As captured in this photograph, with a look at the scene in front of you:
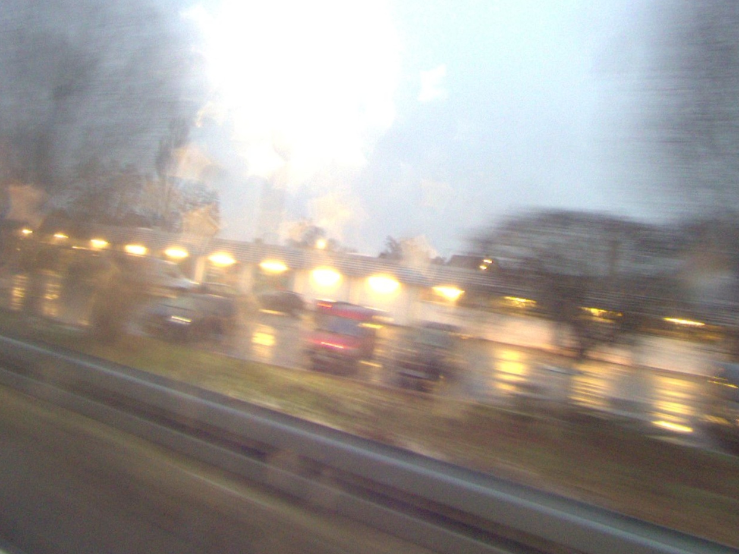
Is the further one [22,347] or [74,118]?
[22,347]

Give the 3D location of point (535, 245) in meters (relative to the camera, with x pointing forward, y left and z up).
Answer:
(15.52, -4.32, 0.78)

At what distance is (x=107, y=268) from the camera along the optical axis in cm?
1678

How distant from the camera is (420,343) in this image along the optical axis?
15729 mm

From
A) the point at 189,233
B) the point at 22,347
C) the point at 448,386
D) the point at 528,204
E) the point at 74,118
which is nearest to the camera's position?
the point at 74,118

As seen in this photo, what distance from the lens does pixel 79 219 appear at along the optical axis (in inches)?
378

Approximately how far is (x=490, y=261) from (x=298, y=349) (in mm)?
5736

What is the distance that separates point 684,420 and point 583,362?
197 inches

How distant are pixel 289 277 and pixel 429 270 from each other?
471 inches

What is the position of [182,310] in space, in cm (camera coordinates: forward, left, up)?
(1823, 589, -102)

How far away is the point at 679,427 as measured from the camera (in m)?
16.0

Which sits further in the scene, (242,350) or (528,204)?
(242,350)

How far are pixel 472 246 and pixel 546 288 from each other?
8.12 ft

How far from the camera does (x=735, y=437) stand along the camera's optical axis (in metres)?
5.06

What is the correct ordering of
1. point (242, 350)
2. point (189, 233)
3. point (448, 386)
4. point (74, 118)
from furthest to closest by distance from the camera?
point (189, 233) → point (242, 350) → point (448, 386) → point (74, 118)

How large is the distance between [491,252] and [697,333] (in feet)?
16.3

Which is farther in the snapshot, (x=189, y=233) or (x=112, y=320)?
(x=189, y=233)

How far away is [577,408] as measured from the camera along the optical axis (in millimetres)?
14813

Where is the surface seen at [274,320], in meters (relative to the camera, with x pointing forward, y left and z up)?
(30.15, 4.92, -2.14)

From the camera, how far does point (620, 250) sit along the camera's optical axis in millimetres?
11969

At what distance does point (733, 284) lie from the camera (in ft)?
15.9

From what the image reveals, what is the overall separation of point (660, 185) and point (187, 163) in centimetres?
793

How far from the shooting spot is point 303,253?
4708 centimetres
